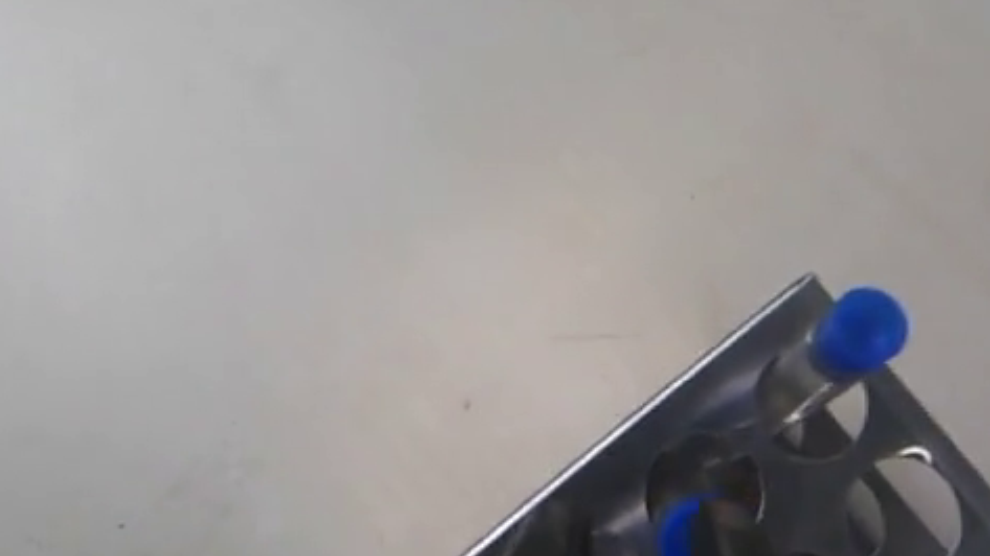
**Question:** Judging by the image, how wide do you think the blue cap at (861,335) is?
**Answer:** 1.1 centimeters.

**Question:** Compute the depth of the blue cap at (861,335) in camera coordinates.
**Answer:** 15.2 centimeters.

